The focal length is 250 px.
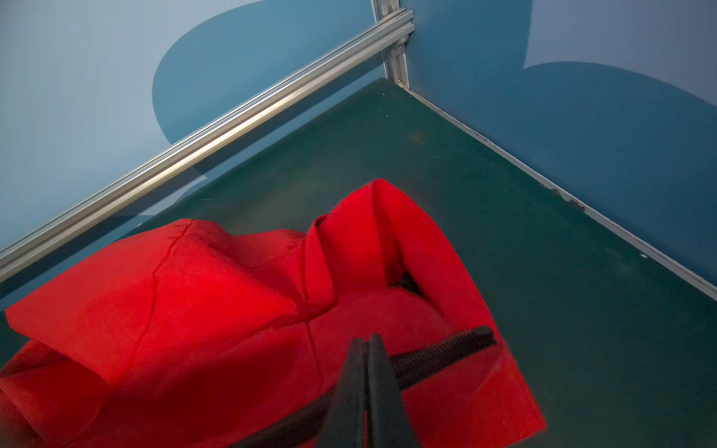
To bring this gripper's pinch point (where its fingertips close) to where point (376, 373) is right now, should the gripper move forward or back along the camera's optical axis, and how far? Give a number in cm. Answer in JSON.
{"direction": "back", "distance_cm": 2.1}

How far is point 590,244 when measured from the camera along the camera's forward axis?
240mm

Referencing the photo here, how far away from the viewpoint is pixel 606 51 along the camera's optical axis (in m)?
0.210

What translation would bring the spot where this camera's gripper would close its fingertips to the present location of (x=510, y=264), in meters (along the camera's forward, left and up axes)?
(0.155, -0.150, -0.004)

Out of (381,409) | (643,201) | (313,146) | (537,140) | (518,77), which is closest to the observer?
(381,409)

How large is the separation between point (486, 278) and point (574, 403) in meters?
0.100

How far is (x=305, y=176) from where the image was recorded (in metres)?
0.399

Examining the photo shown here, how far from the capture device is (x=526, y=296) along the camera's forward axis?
23.1cm

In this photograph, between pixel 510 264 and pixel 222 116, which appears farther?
pixel 222 116

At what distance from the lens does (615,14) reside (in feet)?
0.631

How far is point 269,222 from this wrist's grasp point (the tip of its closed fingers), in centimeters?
30.3

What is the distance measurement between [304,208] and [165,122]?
260 millimetres

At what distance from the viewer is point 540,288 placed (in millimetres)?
232

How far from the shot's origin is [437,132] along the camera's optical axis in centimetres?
37.6

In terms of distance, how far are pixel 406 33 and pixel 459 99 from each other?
13.5 centimetres

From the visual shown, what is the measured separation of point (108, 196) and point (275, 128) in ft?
0.865

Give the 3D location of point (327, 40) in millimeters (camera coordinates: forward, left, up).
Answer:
(426, 57, 264)

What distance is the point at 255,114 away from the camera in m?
0.395

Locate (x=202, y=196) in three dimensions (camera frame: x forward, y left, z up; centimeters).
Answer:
(44.6, 28.3, 1.5)

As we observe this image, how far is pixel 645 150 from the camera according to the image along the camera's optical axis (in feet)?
0.730

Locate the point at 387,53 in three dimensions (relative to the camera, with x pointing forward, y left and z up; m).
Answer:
(0.461, -0.048, 0.263)

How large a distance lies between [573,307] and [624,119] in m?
0.164

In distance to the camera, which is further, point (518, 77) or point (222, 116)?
point (222, 116)

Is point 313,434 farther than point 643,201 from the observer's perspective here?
No

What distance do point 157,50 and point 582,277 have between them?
554 mm

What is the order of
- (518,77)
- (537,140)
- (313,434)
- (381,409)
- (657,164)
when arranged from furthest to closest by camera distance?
(537,140) → (518,77) → (657,164) → (313,434) → (381,409)

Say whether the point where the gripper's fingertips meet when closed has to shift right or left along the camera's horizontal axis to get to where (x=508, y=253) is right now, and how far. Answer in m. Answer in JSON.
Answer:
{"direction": "right", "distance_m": 0.152}
